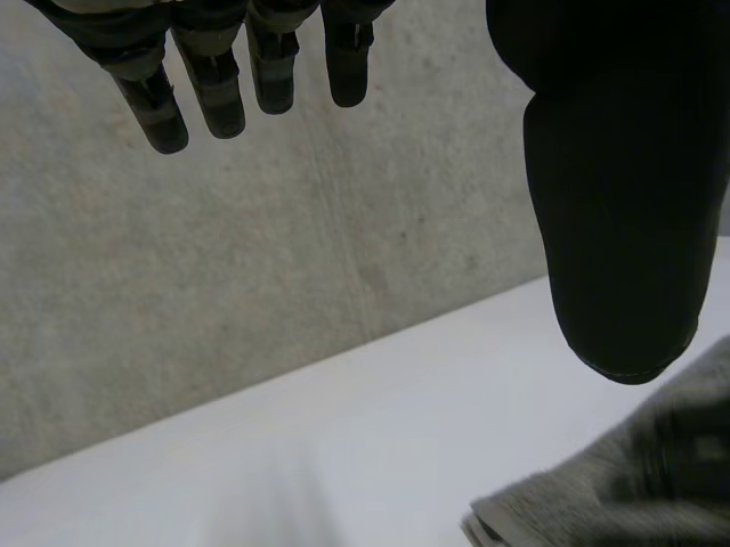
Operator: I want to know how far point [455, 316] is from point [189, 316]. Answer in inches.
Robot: About 16.3 inches
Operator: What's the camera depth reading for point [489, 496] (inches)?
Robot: About 14.0 inches
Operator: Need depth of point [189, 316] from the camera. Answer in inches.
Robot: About 24.9 inches
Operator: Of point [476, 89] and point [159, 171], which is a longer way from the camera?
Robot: Point [476, 89]
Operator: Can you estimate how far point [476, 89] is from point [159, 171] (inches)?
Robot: About 19.7 inches
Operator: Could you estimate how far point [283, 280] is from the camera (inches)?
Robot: About 26.3 inches
